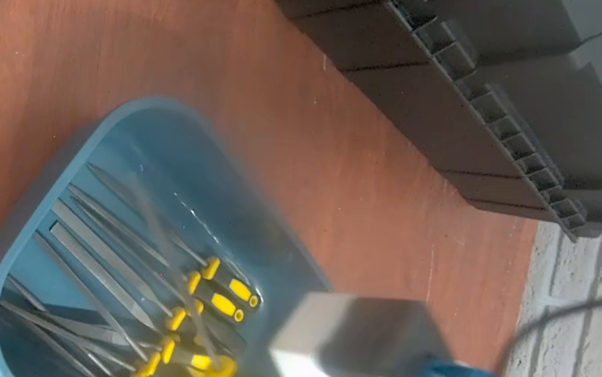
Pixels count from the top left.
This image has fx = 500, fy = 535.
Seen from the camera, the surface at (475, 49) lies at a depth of 37.7 cm.
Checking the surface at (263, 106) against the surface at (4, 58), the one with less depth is the surface at (4, 58).
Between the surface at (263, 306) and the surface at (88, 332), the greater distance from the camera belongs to the surface at (263, 306).
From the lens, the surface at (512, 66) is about 37.6 cm away.
